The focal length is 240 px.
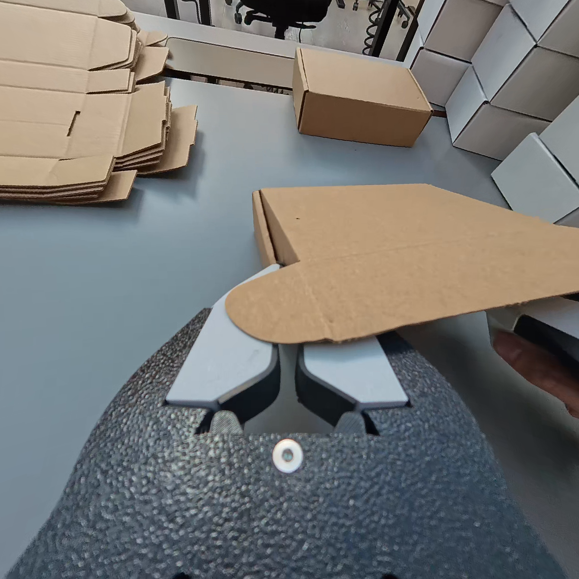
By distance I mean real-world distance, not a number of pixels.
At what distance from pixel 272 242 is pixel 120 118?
0.211 m

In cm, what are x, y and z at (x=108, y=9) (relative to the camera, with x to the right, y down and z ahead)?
(-22.1, -34.1, 29.6)

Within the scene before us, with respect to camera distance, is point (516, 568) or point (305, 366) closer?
point (516, 568)

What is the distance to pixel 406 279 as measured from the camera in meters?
0.093

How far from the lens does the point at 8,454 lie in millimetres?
120

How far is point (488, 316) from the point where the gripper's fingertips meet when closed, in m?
0.134

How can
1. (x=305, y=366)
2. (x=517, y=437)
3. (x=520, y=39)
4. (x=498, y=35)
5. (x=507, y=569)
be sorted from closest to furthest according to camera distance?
1. (x=507, y=569)
2. (x=305, y=366)
3. (x=517, y=437)
4. (x=520, y=39)
5. (x=498, y=35)

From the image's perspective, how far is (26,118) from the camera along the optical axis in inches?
8.43

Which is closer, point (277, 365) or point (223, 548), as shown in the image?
point (223, 548)

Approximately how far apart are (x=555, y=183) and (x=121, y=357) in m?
0.405

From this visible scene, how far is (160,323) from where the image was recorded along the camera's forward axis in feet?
0.532

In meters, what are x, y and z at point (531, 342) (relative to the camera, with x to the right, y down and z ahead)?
(0.139, 0.031, 0.140)

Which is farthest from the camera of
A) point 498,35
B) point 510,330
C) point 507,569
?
point 498,35

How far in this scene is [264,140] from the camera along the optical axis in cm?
27.3

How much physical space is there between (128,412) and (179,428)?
1.5cm

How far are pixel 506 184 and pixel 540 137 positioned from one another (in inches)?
1.93

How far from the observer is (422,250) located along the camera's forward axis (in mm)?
107

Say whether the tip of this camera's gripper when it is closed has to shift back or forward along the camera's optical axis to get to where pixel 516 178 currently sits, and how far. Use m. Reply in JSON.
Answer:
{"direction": "forward", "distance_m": 0.134}

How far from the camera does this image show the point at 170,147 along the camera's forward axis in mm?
225

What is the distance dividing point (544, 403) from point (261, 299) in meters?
0.230

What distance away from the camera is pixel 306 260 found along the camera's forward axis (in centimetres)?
10.1

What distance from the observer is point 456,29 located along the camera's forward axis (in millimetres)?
314

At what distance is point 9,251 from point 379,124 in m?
0.362

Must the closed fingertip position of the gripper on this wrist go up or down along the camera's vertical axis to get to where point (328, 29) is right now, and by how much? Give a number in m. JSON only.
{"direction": "up", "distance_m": 2.574}

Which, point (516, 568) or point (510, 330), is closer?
point (516, 568)

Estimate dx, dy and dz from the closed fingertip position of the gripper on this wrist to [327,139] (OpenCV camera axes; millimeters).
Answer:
(46, -171, 151)

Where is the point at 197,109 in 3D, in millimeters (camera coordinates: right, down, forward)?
(-105, -206, 279)
